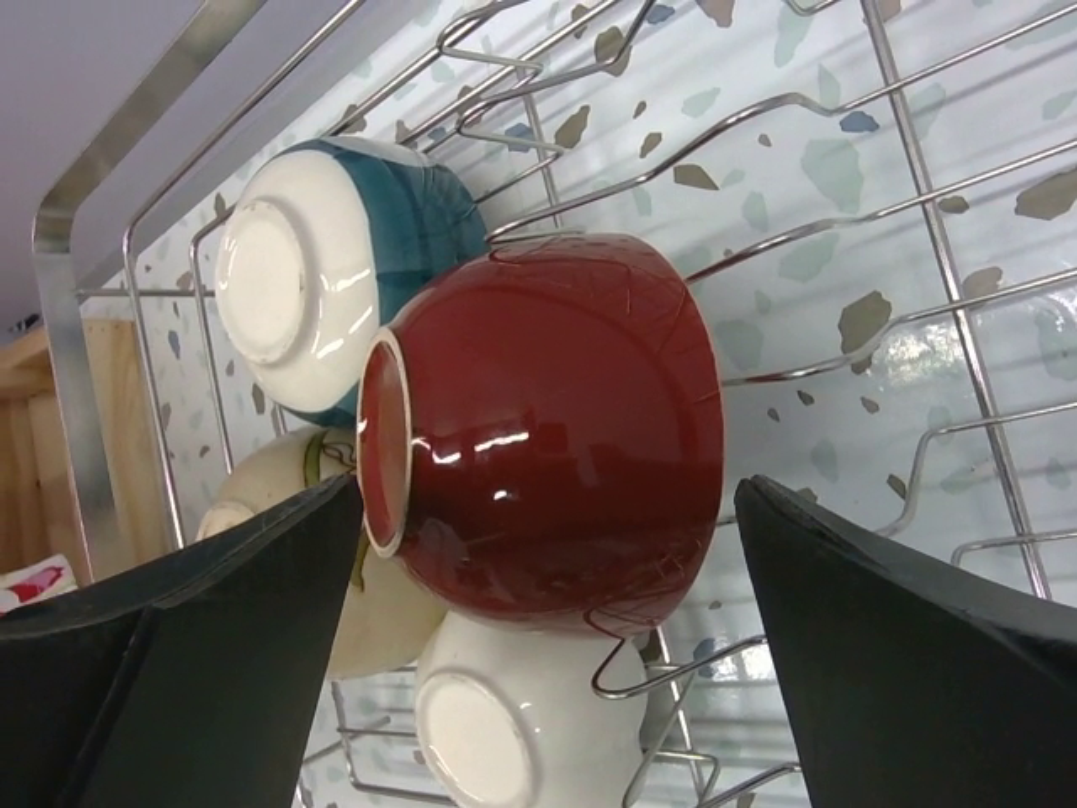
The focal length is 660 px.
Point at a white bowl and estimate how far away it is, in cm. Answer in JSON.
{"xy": [517, 733], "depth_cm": 20.8}
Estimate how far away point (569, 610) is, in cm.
15.2
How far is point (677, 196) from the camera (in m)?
0.236
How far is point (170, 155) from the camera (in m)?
0.398
